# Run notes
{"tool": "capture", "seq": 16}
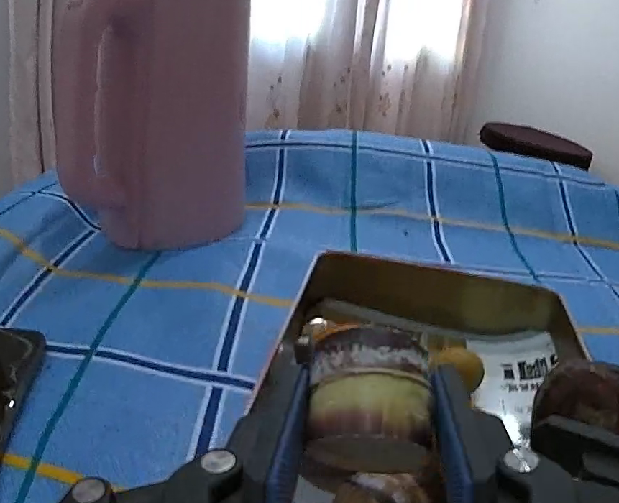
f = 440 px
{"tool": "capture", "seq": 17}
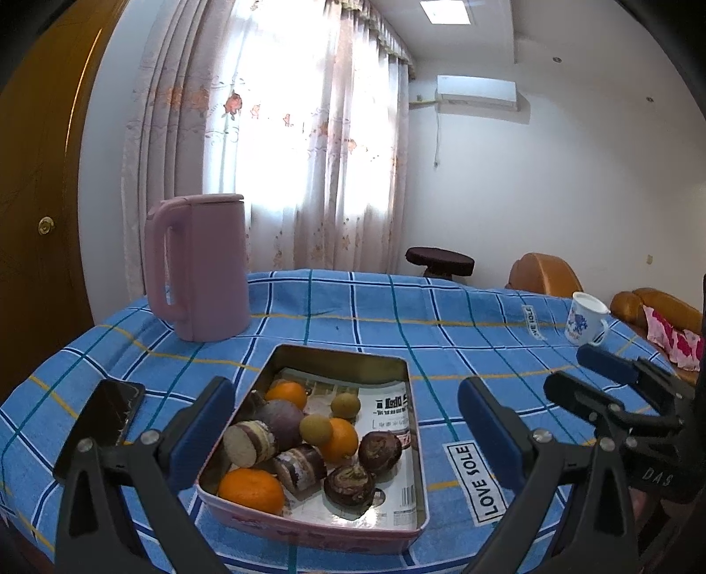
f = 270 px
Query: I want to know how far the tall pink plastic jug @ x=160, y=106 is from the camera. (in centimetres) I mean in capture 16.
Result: 29.6
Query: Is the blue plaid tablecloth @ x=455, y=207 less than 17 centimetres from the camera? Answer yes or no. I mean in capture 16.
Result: No.
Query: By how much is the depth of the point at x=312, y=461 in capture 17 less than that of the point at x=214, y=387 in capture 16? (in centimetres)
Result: 4.0
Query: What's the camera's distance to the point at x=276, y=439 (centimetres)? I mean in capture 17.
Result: 18.1
